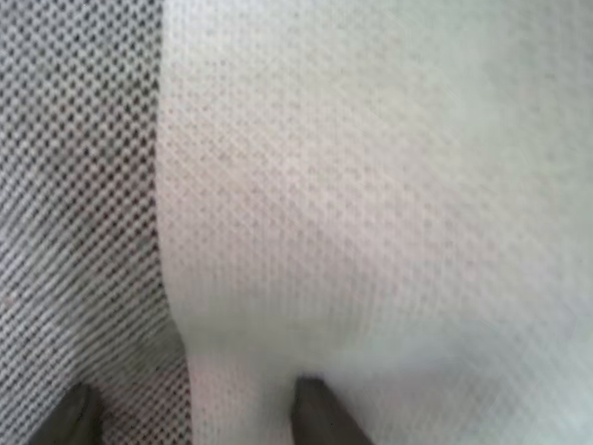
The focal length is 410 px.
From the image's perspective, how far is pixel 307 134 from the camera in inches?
3.02

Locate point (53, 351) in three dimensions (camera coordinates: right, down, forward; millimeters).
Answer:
(-52, 26, 80)

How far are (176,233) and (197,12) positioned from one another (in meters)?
0.04

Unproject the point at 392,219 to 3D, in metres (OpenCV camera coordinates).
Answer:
(0.016, -0.001, 0.082)

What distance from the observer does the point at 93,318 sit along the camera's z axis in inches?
3.17

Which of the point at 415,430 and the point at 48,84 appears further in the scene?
the point at 415,430

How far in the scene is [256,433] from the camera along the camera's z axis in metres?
0.09

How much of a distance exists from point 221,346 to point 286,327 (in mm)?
14

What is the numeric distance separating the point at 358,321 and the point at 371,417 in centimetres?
2.2

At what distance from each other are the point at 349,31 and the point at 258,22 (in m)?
0.02

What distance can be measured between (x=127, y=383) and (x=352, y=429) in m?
0.05

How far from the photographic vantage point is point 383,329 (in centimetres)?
8.9

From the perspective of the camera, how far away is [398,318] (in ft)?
0.29

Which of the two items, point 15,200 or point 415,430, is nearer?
point 15,200

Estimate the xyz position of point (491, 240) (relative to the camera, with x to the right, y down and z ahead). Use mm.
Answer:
(33, 2, 86)

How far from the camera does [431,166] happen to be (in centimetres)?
8.1

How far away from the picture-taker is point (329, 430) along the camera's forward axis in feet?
0.28

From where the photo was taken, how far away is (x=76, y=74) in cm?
6.6

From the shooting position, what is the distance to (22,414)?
0.08m

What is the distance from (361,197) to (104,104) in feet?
0.17

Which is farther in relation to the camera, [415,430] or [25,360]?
[415,430]
